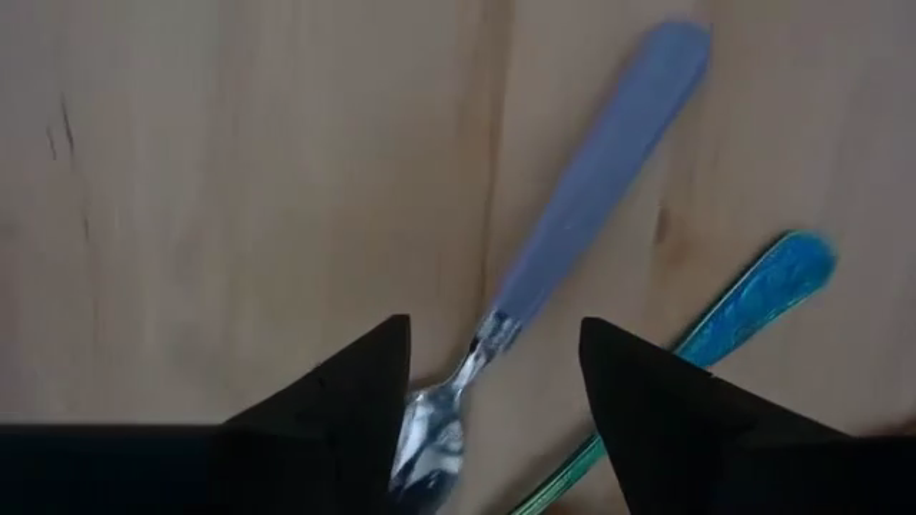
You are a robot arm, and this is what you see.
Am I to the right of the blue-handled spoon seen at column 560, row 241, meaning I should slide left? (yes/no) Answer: No
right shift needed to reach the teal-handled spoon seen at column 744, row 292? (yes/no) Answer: Yes
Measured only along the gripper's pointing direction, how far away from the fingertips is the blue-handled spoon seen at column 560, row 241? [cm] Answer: Roughly 2.5cm ahead of the tips.
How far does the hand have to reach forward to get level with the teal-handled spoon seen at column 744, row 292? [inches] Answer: Approx. 1.1in.
